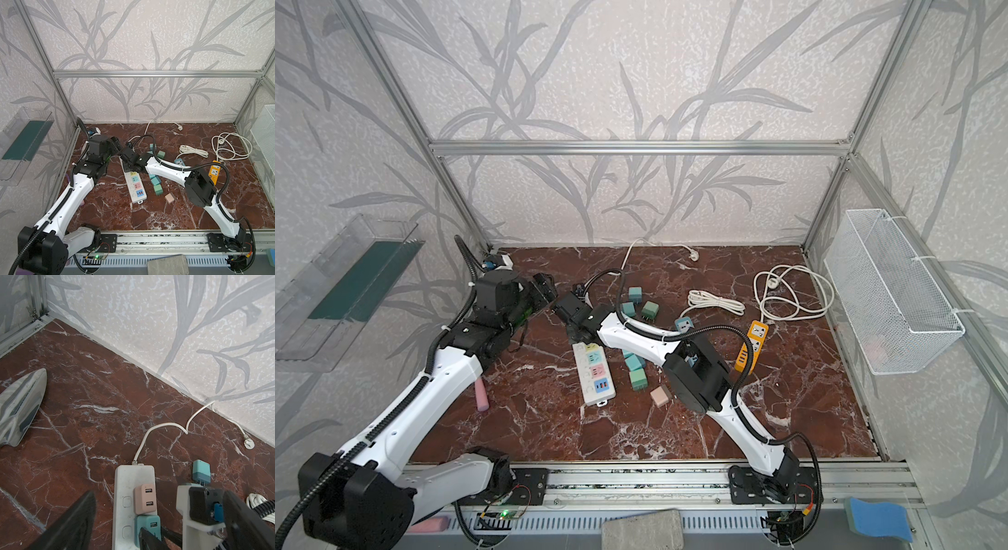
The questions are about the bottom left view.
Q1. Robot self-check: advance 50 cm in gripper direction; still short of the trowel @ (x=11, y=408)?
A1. No

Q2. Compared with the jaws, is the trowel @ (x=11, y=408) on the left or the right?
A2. Left

